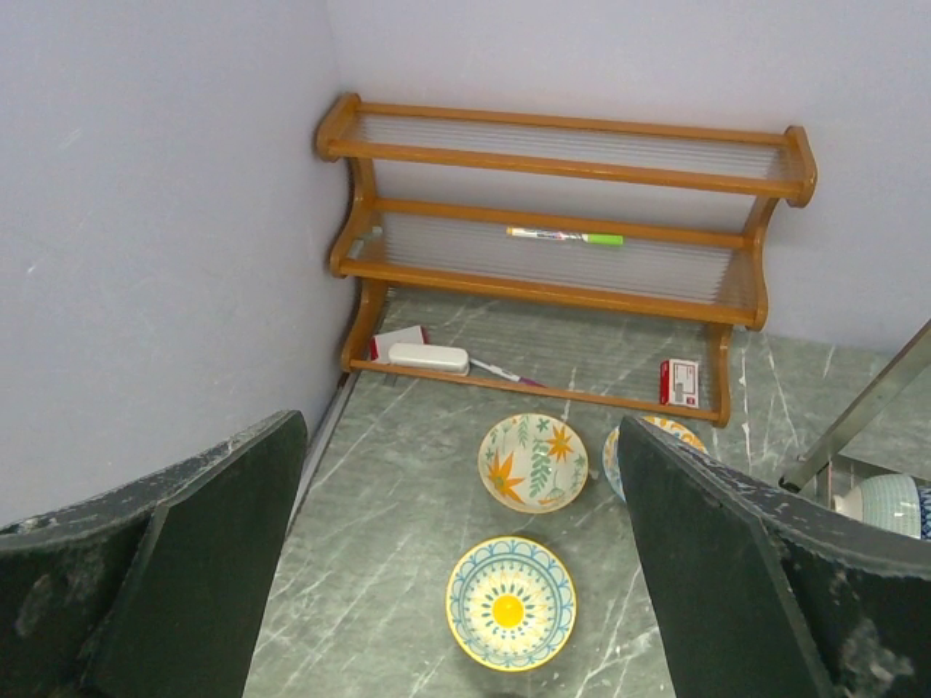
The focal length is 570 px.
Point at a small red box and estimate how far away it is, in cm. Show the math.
Pixel: (677, 374)
Opposite edges: (661, 382), (699, 384)
Size in pixels = sqrt((699 - 661)**2 + (384 - 382)**2) = 38 px
True size ~ 4.7 cm
Depth = focal length * true size / size in pixels = 570 * 4.7 / 38 = 70.5 cm
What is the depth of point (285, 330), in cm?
61.8
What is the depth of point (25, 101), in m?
0.300
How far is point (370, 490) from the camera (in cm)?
67.2
